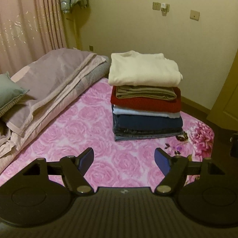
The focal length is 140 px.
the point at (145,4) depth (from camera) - 1.071 m
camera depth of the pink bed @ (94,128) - 0.694 m
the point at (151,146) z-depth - 0.616 m
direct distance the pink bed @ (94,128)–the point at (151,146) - 0.303 m
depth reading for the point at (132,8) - 1.186 m
